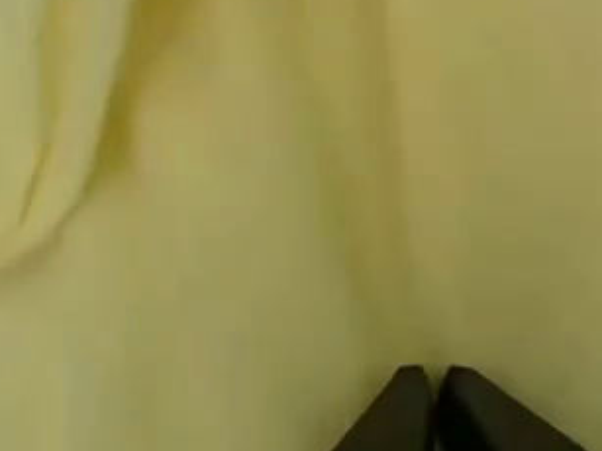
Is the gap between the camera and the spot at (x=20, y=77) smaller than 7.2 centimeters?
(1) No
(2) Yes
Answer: 1
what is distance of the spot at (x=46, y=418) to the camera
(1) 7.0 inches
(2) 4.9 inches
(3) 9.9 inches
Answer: 2
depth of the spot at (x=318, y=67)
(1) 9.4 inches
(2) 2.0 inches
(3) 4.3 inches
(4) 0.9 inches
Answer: 3
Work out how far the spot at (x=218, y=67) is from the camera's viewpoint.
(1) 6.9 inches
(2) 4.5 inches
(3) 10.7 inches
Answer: 2
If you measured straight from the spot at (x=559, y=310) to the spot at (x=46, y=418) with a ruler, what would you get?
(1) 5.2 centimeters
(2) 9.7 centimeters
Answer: 2
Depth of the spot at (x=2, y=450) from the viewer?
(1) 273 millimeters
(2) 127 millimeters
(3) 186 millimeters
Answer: 2
